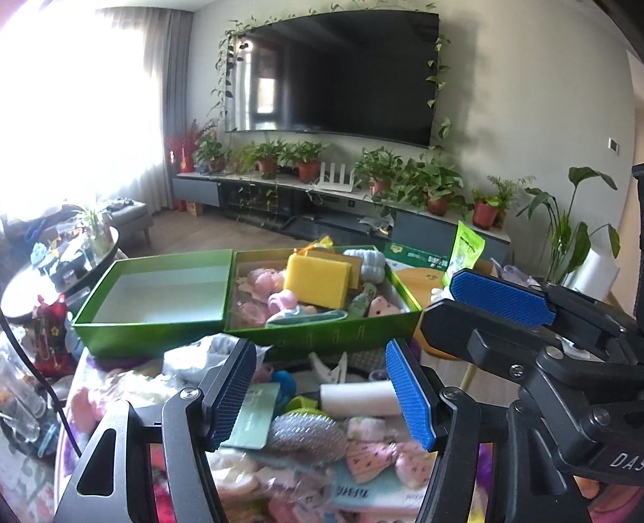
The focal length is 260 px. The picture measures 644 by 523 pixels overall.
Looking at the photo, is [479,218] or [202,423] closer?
[202,423]

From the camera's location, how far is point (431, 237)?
133.1 cm

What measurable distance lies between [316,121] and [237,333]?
1.631 metres

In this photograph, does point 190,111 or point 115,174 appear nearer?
point 115,174

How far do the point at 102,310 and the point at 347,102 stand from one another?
1.624 meters

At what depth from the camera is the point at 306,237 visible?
1581mm

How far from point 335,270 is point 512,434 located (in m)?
0.327

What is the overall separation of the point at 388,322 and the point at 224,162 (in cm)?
204.1

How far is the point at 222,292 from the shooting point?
45.9 cm

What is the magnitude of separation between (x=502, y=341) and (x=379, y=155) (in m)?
1.425

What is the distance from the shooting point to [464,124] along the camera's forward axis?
3.925ft

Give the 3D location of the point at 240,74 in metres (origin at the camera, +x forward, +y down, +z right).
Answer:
(1.646, -1.561, -0.667)

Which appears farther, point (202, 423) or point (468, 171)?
point (468, 171)

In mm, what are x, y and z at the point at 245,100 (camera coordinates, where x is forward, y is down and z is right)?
(1731, -1321, -621)

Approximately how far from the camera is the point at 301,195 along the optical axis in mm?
1712

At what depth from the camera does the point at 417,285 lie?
72.4 cm

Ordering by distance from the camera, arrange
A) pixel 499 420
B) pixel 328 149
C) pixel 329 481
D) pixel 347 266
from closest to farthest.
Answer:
pixel 499 420, pixel 329 481, pixel 347 266, pixel 328 149

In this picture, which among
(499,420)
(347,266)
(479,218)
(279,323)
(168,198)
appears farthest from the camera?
(168,198)

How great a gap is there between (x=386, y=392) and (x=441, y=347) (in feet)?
0.710

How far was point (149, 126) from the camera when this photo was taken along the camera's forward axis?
185.5 cm

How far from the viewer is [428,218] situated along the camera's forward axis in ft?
4.267

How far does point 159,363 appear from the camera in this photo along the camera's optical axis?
0.967 feet

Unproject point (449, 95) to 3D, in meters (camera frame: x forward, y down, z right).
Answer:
(1.149, -0.992, 0.747)
